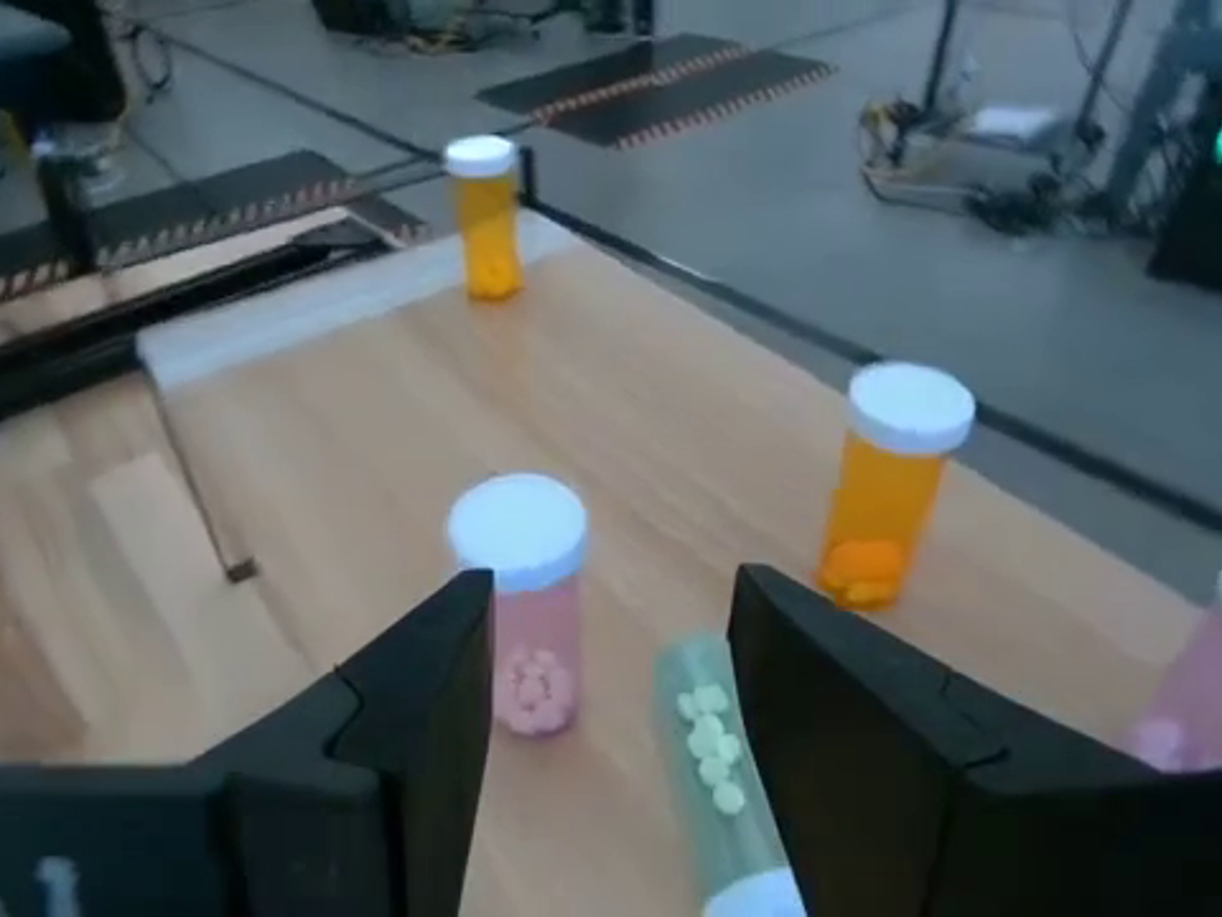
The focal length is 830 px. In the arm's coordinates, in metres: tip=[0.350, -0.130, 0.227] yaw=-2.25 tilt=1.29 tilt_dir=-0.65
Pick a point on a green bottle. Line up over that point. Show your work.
Green bottle: at (703, 727)
Where the gripper would land: (636, 910)
Error right in the image ≈ 0.018 m
Error up in the image ≈ 0.038 m
Image right, in the arm's axes = (cos(yaw), sin(yaw)) = (cos(-2.25), sin(-2.25)) = (-0.628, -0.778)
Image up, in the arm's axes = (-sin(yaw), cos(yaw)) = (0.778, -0.628)
Move = error right × image right + error up × image up = 0.018 × (-0.628, -0.778) + 0.038 × (0.778, -0.628) = (0.018, -0.038) m
Target = tip + move = (0.350, -0.130) + (0.018, -0.038) = (0.368, -0.168) m
Distance to move = √(0.018² + (-0.038)²) = 0.042 m
Lined up to begin with (within 0.02 m)? 0.042 ≥ 0.02, so no
